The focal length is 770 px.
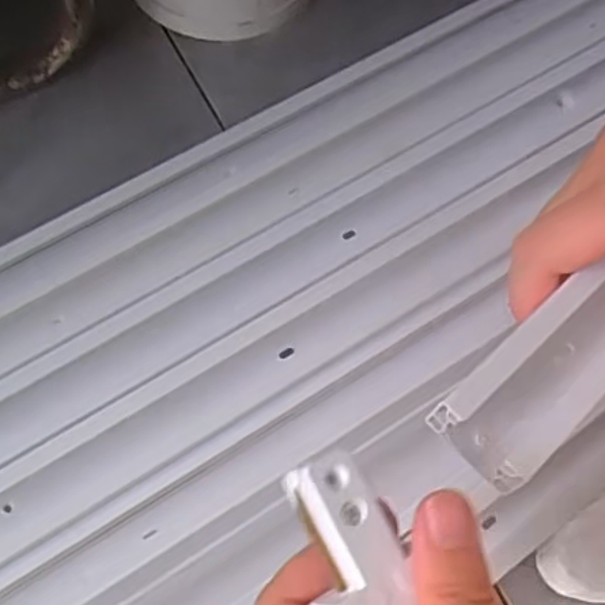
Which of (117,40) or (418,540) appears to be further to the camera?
(117,40)

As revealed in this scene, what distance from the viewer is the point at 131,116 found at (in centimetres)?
43.9

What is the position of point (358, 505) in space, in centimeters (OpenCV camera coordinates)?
(1.5, 5.4, 20.1)

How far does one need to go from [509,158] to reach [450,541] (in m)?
0.240

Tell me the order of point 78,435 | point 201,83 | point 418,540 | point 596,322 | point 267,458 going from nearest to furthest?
point 418,540, point 596,322, point 78,435, point 267,458, point 201,83

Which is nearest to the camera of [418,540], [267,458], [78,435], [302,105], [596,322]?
[418,540]

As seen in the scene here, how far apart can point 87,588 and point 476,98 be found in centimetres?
29.9

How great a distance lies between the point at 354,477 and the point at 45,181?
10.93 inches

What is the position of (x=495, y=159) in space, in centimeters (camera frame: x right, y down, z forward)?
(9.2, -6.8, 38.6)

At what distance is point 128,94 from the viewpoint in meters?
0.443

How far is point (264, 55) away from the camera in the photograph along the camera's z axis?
46.0 cm

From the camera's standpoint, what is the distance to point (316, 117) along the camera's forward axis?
39.6cm

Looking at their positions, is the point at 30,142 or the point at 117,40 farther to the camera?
the point at 117,40

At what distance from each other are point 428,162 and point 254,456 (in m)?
0.163

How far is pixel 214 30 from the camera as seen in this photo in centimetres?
45.6

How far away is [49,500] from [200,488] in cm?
6.5

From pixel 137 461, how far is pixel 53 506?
0.040m

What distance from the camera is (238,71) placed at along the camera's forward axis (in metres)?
0.454

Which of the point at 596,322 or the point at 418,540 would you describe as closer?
the point at 418,540

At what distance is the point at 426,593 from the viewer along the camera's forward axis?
188mm

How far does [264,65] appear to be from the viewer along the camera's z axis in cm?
45.6

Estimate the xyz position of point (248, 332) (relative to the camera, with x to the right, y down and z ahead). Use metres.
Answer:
(-0.024, 0.013, 0.338)

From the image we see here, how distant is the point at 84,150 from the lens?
424mm
